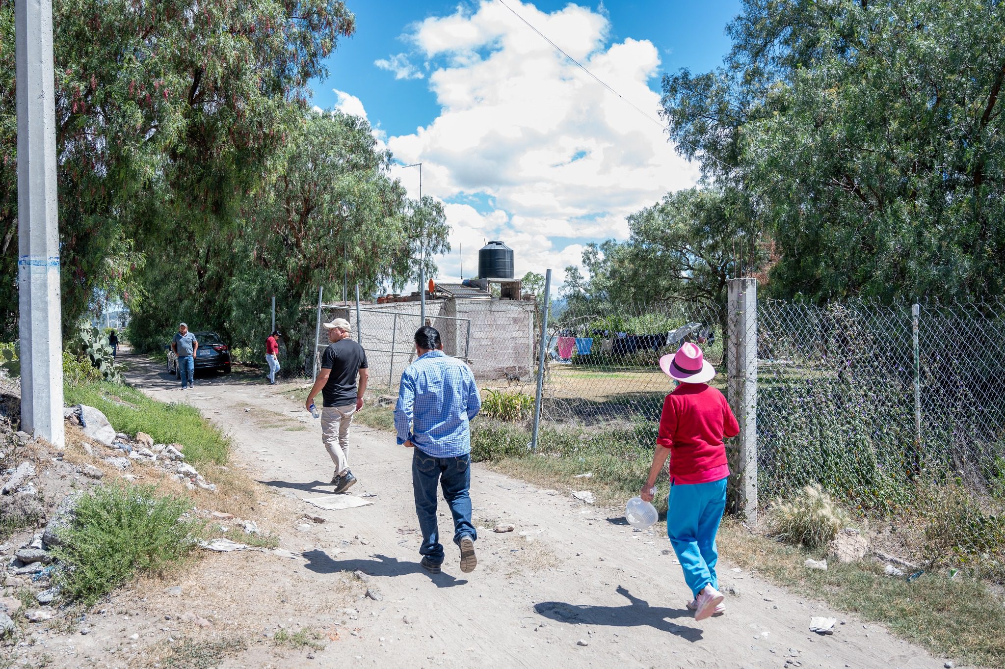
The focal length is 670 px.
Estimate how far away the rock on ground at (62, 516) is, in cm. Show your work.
Edges: (73, 493), (48, 546)
Real size: about 39.0 cm
Apparent size = sqrt((73 - 48)^2 + (546 - 493)^2) = 59 px
Distance = focal length * real size / apparent size = 670 * 39.0 / 59 = 442.9 cm
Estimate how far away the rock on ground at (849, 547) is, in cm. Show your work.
Edges: (836, 534), (862, 558)
Real size: about 27.6 cm
Apparent size = sqrt((862 - 836)^2 + (558 - 534)^2) = 35 px
Distance = focal length * real size / apparent size = 670 * 27.6 / 35 = 528.3 cm
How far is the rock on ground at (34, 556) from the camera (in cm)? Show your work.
Edges: (16, 556), (50, 555)
Real size: about 21.8 cm
Apparent size = sqrt((50 - 16)^2 + (556 - 555)^2) = 34 px
Distance = focal length * real size / apparent size = 670 * 21.8 / 34 = 429.6 cm
